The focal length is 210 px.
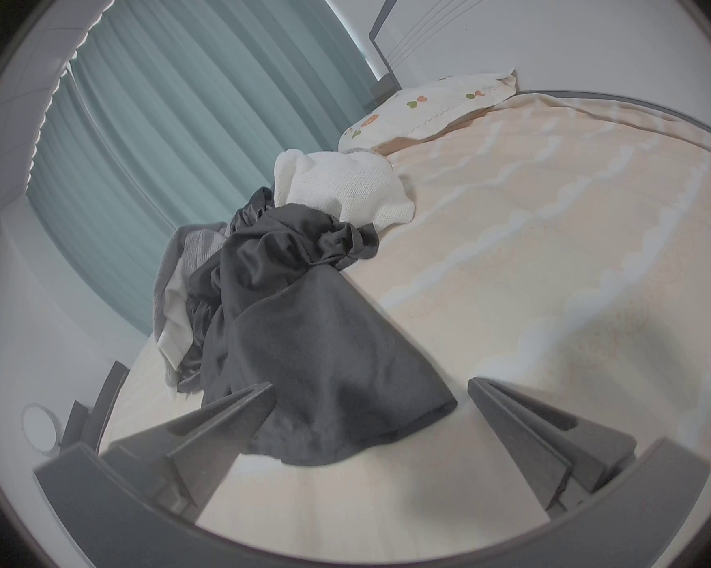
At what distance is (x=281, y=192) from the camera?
22.3 cm

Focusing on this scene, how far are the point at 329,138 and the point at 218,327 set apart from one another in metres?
1.361

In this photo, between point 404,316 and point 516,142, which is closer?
point 404,316

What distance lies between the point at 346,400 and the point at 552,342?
4.26 inches

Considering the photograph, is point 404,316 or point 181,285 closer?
point 404,316

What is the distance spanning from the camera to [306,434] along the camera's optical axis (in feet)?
0.335

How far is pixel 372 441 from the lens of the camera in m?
0.090

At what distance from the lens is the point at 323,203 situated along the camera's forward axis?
0.210 m

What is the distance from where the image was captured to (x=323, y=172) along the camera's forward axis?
0.681ft

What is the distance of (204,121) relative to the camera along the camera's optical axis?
91.8 cm

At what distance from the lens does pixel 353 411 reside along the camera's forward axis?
0.330 feet

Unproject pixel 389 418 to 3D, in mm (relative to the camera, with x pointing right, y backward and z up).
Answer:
(16, -91, -66)

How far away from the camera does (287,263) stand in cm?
18.6

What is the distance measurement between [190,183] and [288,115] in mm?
805

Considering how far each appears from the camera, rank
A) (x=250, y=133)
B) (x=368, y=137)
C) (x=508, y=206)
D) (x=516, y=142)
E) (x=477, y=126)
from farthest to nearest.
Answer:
(x=250, y=133), (x=368, y=137), (x=477, y=126), (x=516, y=142), (x=508, y=206)

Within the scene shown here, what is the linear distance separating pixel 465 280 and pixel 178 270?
321 millimetres

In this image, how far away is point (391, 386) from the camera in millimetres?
100

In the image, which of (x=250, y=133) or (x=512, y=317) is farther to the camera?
(x=250, y=133)

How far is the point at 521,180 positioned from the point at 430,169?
0.459ft

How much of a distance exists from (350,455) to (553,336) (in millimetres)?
117

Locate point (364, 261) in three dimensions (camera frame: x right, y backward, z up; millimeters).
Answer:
(8, -209, 22)

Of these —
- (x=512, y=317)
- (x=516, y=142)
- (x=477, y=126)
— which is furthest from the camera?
(x=477, y=126)

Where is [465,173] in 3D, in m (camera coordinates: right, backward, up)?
(0.131, -0.215, 0.133)
